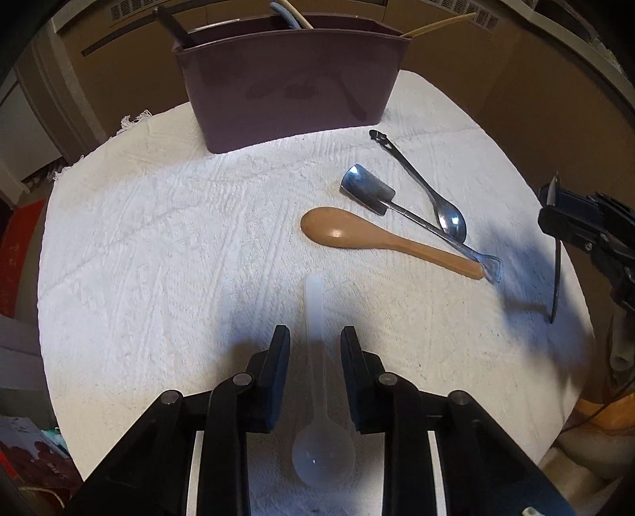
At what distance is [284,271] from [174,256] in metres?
0.080

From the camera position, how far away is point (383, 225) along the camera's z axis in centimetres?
17.4

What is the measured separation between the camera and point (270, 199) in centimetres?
17.3

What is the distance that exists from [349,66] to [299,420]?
0.830 ft

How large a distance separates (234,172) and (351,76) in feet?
0.417

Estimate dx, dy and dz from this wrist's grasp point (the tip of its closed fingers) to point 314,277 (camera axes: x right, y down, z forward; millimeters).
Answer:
(-1, -30, 25)

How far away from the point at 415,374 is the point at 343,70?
0.231 m

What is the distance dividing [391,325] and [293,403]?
0.078m

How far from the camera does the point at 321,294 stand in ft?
0.498

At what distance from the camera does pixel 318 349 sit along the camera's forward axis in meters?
0.140

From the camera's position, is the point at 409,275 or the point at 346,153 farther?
the point at 346,153

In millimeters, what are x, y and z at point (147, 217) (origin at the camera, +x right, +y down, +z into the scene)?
(-136, -42, 160)

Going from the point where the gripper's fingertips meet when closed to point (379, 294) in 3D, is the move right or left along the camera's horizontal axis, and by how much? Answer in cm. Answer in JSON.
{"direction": "right", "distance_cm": 4.1}

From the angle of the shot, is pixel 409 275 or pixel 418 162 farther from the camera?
pixel 418 162

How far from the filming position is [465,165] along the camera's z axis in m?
0.214

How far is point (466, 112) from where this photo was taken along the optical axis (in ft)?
1.974

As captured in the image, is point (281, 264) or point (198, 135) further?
point (198, 135)

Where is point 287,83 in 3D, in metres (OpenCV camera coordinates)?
(-0.022, -0.142, 0.145)

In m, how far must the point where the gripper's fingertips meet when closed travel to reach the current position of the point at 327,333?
0.015

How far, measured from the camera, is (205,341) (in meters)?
0.135

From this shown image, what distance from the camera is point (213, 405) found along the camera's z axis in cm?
6.4

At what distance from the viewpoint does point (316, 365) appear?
0.447ft

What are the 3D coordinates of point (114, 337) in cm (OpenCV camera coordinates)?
(-14.5, 4.9, 12.6)

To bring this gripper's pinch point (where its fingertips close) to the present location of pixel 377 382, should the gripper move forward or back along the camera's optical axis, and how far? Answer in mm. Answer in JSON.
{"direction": "back", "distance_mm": 53}

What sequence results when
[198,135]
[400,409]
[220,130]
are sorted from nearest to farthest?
1. [400,409]
2. [220,130]
3. [198,135]

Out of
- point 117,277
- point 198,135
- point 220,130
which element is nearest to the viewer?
point 117,277

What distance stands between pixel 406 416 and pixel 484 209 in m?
0.220
